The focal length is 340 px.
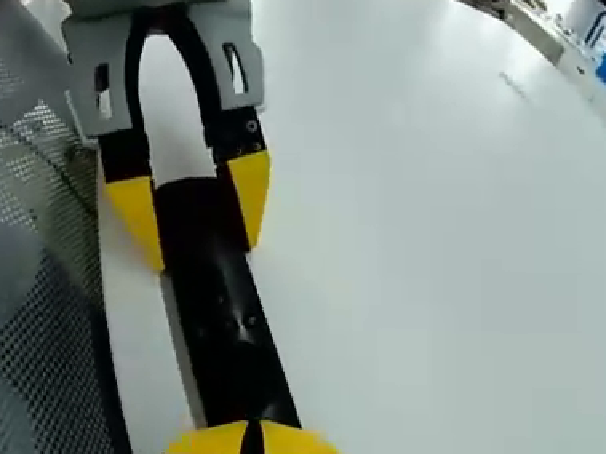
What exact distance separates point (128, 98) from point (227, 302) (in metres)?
0.105

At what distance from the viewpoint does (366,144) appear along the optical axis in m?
0.246

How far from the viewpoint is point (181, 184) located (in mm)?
176

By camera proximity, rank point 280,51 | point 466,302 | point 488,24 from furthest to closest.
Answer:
point 488,24 > point 280,51 > point 466,302

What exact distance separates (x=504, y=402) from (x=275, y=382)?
0.483 feet

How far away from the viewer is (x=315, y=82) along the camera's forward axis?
0.915 ft

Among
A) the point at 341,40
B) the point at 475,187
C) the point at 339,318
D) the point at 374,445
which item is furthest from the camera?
the point at 341,40

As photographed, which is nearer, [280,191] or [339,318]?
[339,318]

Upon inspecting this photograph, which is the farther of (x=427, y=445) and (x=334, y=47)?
(x=334, y=47)

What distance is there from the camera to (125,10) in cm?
11.3

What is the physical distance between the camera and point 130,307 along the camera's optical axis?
5.57 inches

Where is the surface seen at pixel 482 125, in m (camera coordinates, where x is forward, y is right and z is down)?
(0.320, 0.198, -0.112)

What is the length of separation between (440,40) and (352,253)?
0.454 meters

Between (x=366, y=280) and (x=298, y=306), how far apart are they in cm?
4.3

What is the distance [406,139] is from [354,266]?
0.439 ft

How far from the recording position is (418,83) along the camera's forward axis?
1.079ft

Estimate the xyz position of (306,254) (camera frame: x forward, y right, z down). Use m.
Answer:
(0.182, 0.002, 0.015)

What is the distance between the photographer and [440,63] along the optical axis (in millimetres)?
388

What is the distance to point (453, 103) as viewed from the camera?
1.073 feet

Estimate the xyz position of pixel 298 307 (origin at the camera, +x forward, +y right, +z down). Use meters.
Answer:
(0.165, -0.002, 0.040)

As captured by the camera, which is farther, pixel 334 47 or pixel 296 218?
pixel 334 47

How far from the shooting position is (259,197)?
0.162 metres

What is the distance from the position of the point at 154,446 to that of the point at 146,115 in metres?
0.211
